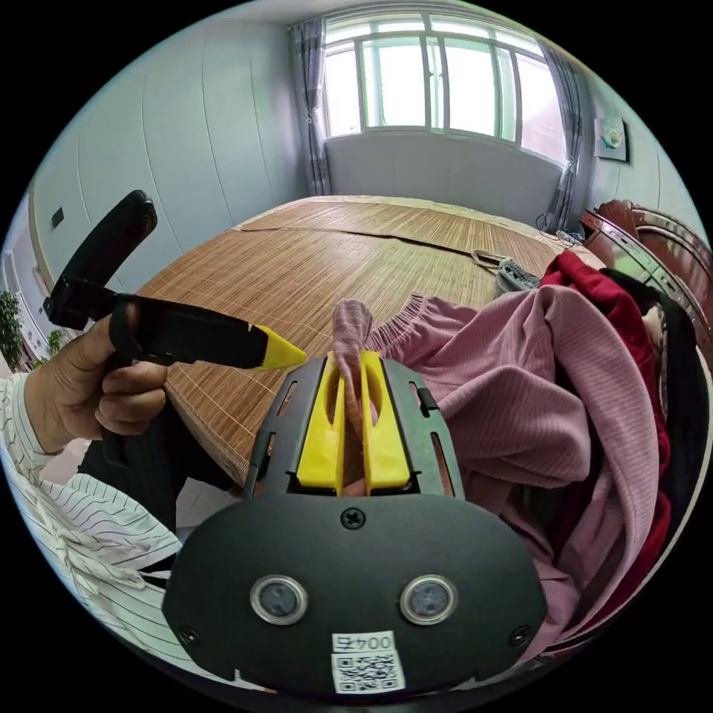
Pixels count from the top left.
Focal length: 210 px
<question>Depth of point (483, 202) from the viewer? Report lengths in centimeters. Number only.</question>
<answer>163.2</answer>
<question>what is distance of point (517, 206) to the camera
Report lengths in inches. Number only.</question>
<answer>57.7</answer>
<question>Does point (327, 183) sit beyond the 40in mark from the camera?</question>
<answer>Yes</answer>
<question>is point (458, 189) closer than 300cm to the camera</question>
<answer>Yes</answer>
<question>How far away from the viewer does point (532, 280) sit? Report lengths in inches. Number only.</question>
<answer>17.8</answer>
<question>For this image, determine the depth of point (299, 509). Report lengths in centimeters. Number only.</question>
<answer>4.7</answer>
